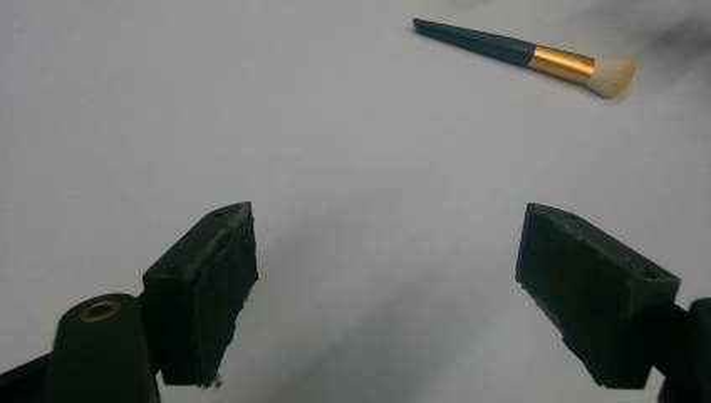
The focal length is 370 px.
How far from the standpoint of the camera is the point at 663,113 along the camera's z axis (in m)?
0.285

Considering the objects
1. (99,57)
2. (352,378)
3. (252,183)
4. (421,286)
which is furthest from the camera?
(99,57)

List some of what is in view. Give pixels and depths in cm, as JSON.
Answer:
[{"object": "brush", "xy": [529, 56], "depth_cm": 28.6}]

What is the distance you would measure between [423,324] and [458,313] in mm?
19

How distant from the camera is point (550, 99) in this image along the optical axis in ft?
0.922

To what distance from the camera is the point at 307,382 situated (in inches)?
6.09

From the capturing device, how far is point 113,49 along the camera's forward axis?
10.39 inches

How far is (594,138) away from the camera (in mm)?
261

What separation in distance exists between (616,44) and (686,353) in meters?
0.374

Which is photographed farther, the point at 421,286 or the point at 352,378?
the point at 421,286

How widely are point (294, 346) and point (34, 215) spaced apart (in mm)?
150

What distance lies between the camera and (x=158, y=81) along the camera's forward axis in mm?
249

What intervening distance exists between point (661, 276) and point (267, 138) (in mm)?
205

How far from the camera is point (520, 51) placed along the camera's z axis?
28.7cm

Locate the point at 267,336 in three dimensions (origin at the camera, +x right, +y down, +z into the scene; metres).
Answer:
(-0.040, 0.061, 0.163)

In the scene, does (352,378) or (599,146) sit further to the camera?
(599,146)

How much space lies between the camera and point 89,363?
0.052 metres

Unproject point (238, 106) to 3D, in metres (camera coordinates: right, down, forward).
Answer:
(-0.078, -0.064, 0.244)
